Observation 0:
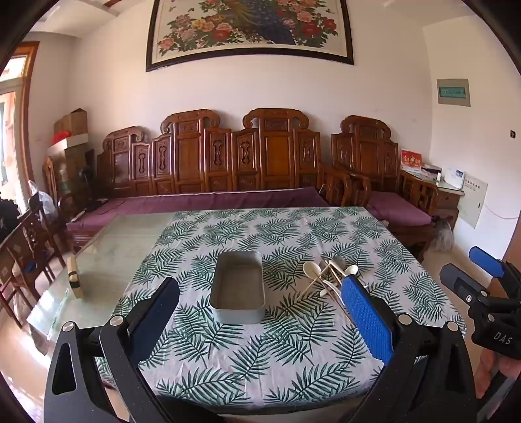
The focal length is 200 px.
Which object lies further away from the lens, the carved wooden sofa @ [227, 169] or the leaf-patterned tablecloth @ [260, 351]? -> the carved wooden sofa
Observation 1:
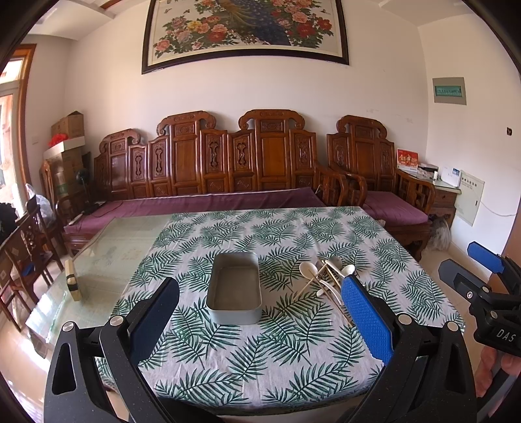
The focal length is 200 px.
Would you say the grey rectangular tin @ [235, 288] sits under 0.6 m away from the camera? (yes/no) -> yes
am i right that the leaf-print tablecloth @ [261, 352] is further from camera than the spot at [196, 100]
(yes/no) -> no
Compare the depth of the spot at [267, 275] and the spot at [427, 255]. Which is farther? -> the spot at [427, 255]
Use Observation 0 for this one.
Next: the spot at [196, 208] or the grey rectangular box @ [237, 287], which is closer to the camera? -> the grey rectangular box @ [237, 287]
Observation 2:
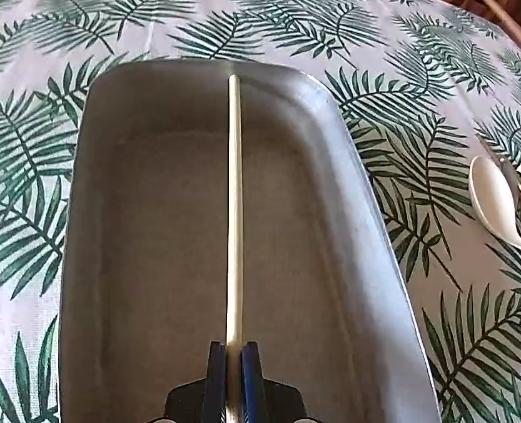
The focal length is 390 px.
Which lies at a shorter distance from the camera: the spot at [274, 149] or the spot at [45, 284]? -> the spot at [45, 284]
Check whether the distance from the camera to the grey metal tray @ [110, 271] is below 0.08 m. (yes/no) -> no
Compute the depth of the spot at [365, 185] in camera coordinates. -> 0.16 m
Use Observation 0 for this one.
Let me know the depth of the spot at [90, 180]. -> 1.31 m
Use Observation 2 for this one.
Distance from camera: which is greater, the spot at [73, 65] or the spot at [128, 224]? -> the spot at [73, 65]
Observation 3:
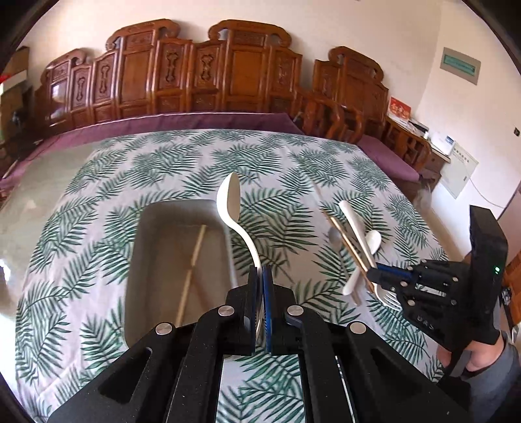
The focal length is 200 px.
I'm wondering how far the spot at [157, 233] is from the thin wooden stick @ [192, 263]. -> 0.07 m
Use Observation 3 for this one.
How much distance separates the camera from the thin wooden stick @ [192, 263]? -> 0.26 m
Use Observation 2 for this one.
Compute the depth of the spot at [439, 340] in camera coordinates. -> 0.18 m
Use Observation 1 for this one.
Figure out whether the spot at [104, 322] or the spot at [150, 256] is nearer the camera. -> the spot at [104, 322]
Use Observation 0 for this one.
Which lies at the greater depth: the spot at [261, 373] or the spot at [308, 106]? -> the spot at [308, 106]
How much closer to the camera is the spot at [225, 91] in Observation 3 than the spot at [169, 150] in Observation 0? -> 0.45 m
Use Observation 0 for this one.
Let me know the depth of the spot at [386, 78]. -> 1.20 m
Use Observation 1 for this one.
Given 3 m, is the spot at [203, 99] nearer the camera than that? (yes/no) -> yes
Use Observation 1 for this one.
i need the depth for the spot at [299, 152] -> 1.48 m
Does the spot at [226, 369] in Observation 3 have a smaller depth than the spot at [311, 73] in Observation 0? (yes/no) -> yes
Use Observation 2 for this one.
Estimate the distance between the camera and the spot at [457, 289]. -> 0.21 m
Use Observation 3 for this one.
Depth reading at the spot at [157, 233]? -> 0.27 m
